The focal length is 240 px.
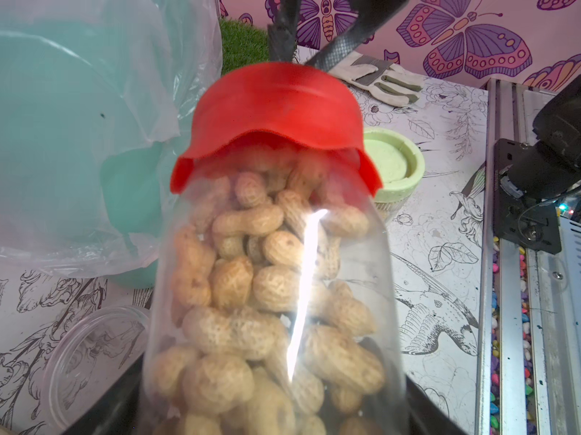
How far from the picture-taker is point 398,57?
58.8 centimetres

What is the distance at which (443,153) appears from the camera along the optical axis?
0.453 metres

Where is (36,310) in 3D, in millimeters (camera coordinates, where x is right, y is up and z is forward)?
(-300, -104, 261)

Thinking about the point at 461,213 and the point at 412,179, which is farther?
the point at 461,213

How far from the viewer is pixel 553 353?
11.70 inches

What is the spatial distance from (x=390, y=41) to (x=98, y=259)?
67.4cm

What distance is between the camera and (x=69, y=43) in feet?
0.261

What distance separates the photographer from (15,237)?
0.387ft

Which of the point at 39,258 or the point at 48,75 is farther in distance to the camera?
the point at 39,258

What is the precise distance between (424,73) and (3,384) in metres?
0.858

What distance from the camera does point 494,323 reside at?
310 millimetres

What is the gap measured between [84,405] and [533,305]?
1.657 ft

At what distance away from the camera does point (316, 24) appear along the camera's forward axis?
581mm

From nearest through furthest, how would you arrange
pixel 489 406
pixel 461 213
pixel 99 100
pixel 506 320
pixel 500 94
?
1. pixel 99 100
2. pixel 489 406
3. pixel 506 320
4. pixel 461 213
5. pixel 500 94

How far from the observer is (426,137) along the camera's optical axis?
1.553 ft

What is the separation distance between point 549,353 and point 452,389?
0.120 m

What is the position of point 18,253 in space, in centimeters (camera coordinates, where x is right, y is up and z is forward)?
(-15.6, -1.9, 12.5)
